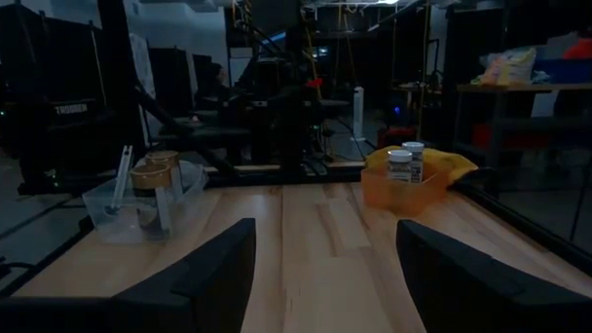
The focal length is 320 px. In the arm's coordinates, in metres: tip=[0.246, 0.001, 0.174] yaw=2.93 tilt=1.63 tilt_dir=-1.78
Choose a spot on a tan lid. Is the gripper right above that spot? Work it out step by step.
Tan lid: at (150, 175)
Spot straight below the gripper: below the image
Error right in the image: about -0.246 m
Error up in the image: about 0.358 m
Image right, in the arm's axes = (cos(yaw), sin(yaw)) = (cos(2.93), sin(2.93)) = (-0.978, 0.210)
Image up, in the arm's axes = (-sin(yaw), cos(yaw)) = (-0.210, -0.978)
Move = error right * image right + error up * image up = -0.246 * (-0.978, 0.210) + 0.358 * (-0.210, -0.978) = (0.165, -0.402) m
Goal = tip + move = (0.246, 0.001) + (0.165, -0.402) = (0.411, -0.401) m
Length of the move = sqrt(0.165^2 + (-0.402)^2) = 0.435 m
Lined up (within 0.02 m)? 0.435 >= 0.02, so no
